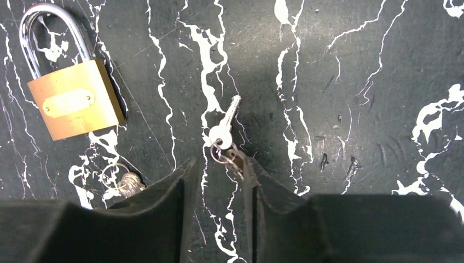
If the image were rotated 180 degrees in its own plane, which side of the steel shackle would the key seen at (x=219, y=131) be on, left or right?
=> left
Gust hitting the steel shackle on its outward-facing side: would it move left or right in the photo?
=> right
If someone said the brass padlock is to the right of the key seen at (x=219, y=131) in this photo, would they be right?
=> no
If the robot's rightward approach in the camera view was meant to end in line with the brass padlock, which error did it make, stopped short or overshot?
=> overshot
